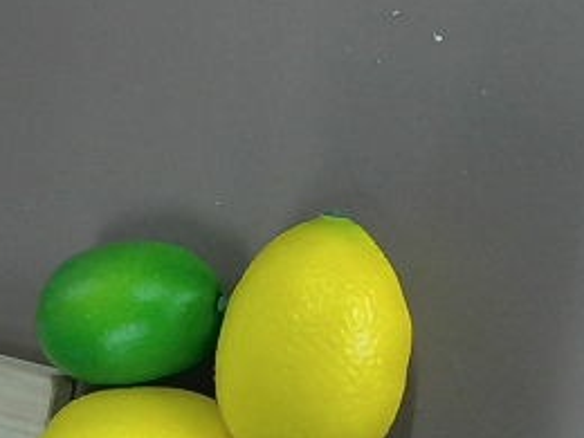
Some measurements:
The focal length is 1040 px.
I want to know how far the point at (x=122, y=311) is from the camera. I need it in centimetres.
Close to 38.1 cm.

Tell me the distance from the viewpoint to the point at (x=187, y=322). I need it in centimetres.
It's about 38.4 cm away.

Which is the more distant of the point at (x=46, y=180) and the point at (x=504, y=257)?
The point at (x=46, y=180).

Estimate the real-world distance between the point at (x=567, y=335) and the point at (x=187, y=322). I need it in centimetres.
Close to 13.8 cm.

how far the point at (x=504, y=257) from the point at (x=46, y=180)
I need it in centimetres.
19.3 cm or so.

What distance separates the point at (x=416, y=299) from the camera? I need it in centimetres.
Its depth is about 39.2 cm.

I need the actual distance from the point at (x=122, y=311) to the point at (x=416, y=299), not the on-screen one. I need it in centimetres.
Looks like 10.7 cm.

